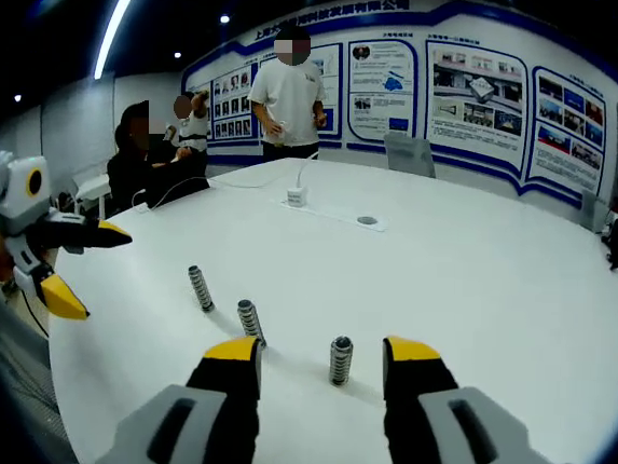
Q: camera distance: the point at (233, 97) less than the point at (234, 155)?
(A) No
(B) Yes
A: (B)
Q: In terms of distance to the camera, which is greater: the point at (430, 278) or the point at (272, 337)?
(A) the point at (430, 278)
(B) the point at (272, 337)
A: (A)
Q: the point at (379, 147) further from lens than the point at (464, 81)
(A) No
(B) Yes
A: (B)
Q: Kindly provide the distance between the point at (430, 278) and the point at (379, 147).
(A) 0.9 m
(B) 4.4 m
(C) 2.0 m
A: (C)
